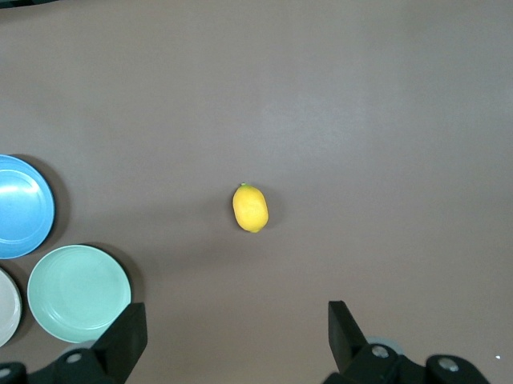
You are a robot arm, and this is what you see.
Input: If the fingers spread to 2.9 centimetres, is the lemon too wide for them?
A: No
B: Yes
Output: B
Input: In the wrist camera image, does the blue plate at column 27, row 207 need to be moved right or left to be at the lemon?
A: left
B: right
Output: B
